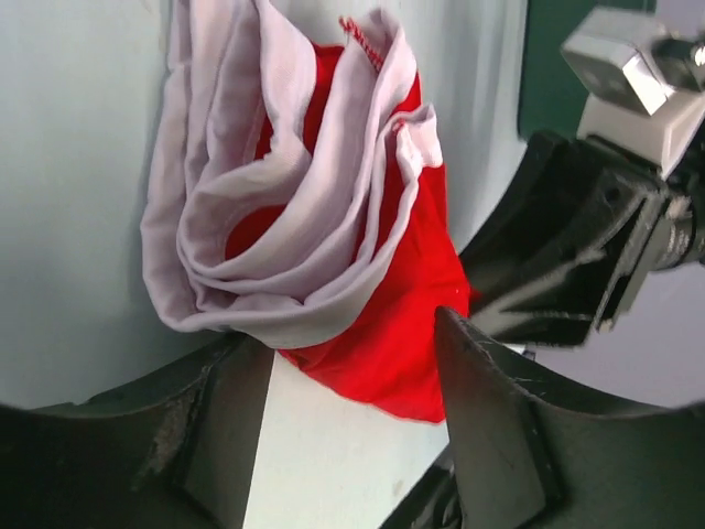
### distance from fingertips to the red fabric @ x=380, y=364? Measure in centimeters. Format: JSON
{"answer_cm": 2.0}

